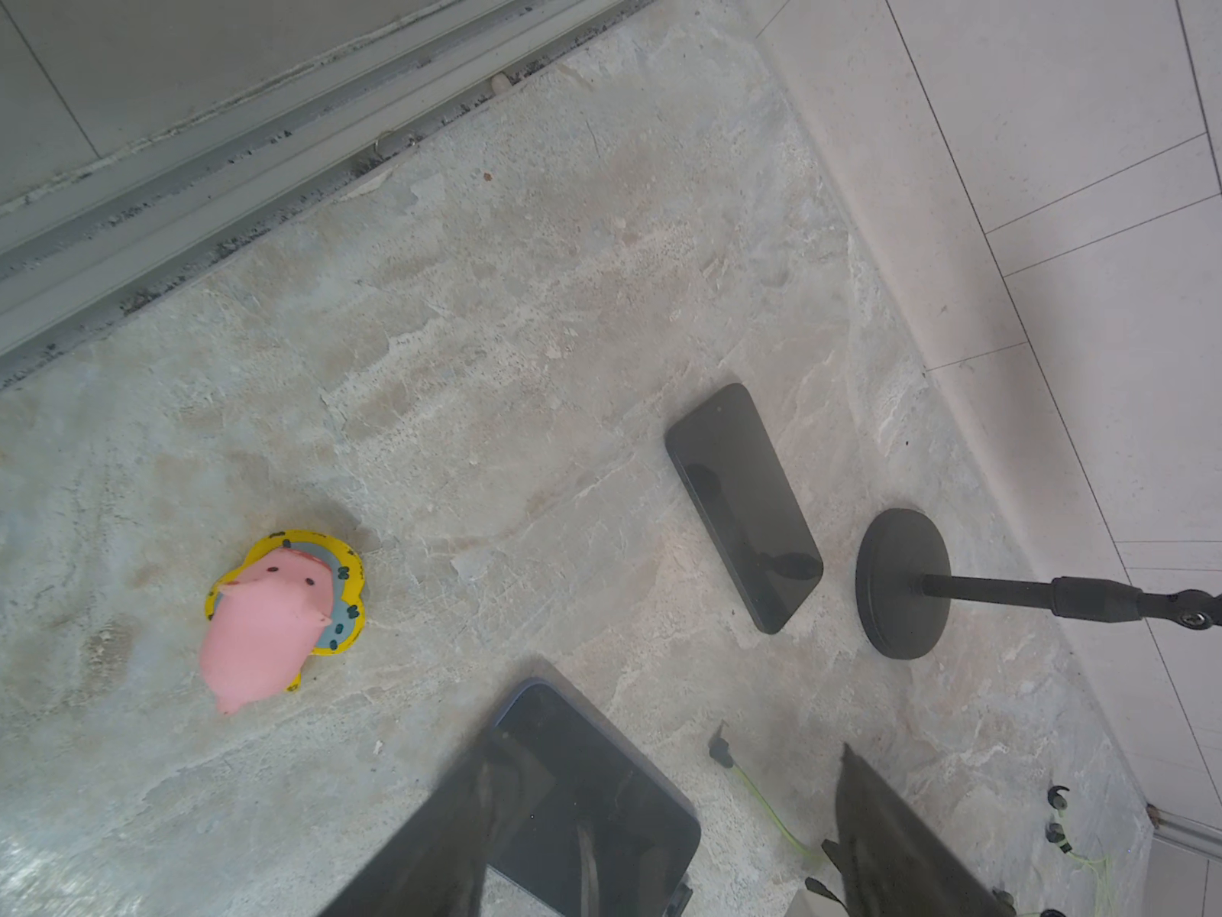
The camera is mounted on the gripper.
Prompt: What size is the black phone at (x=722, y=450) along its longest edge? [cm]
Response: 14.1 cm.

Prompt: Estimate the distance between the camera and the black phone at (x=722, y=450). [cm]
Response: 31.4 cm.

